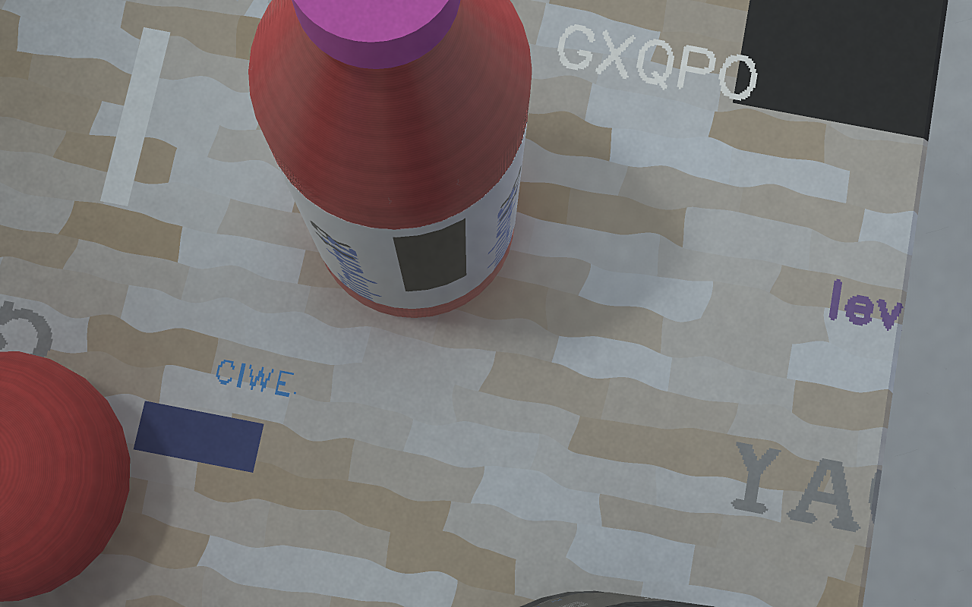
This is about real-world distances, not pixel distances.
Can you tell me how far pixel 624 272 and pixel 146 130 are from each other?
0.15m

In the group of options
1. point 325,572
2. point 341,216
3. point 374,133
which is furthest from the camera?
point 325,572

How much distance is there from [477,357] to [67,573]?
0.414 ft

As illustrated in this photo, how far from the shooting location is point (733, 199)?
424 millimetres

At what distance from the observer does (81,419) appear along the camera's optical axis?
36.4 centimetres

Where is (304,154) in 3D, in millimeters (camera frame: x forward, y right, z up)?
(286, -36, 30)

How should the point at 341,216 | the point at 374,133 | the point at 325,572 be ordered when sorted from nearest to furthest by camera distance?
the point at 374,133 → the point at 341,216 → the point at 325,572

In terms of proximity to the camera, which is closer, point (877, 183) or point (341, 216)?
point (341, 216)

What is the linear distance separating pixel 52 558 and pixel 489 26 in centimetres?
17.9

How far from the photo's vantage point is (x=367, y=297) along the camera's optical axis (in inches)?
15.70

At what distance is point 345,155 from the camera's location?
28.0 centimetres

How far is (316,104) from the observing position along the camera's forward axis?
27.3cm

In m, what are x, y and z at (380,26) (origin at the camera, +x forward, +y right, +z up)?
(0.240, -0.018, 0.046)

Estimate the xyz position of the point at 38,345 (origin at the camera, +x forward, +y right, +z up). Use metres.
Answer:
(0.414, -0.129, -0.012)

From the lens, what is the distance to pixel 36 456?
35.2 centimetres

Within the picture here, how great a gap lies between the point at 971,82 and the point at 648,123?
2.662ft

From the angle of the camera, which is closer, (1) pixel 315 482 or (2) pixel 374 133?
(2) pixel 374 133

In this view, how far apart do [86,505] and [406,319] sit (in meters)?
0.11

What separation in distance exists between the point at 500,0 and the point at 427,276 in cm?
9.0

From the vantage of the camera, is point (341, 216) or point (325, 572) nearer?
point (341, 216)

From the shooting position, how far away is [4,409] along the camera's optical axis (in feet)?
1.16

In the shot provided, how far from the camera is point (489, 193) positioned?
0.31 m

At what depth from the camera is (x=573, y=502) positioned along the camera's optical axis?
1.336 ft
